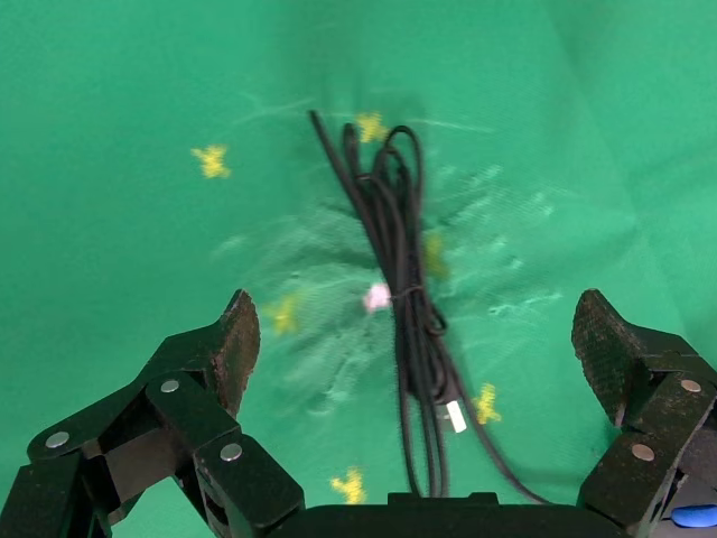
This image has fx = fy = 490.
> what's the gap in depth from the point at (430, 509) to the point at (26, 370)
by 13.1 centimetres
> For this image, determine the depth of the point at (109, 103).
Roughly 21.1 centimetres.
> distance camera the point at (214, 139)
Maybe 21.2 centimetres.
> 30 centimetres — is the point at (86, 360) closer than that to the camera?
Yes
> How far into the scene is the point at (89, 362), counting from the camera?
20.3 centimetres.
